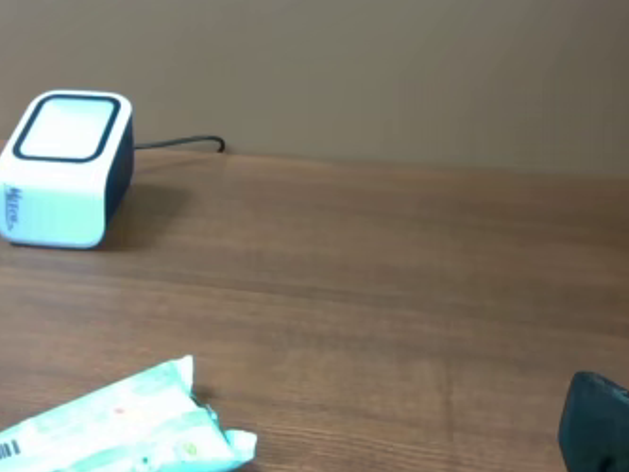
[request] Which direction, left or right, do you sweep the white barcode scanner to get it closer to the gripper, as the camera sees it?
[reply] right
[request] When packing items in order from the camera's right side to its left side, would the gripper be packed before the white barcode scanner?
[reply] yes
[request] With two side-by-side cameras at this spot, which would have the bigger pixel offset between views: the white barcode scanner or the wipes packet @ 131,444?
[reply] the wipes packet
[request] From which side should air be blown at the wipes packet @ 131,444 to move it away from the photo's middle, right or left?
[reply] right
